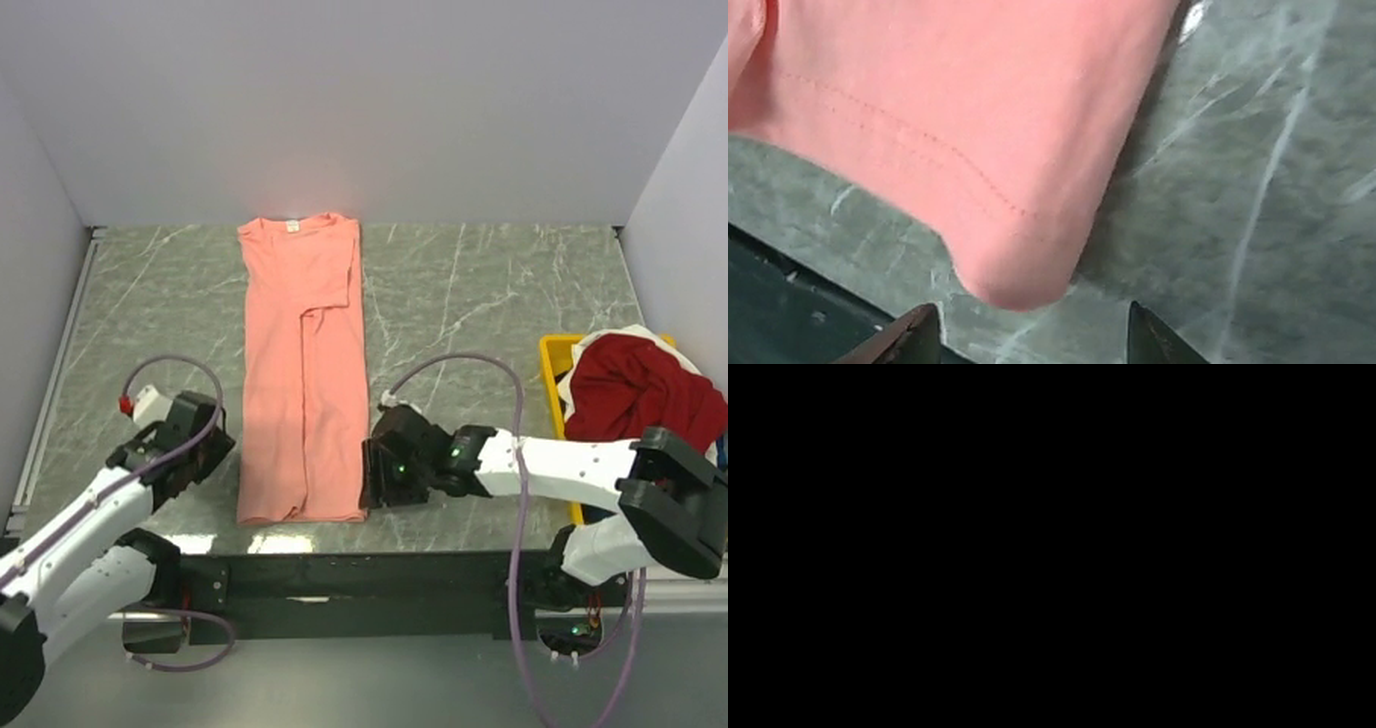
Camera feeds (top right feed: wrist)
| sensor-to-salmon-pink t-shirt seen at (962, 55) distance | 15 centimeters |
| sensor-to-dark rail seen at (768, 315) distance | 25 centimeters |
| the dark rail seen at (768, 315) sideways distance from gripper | left by 11 centimeters |
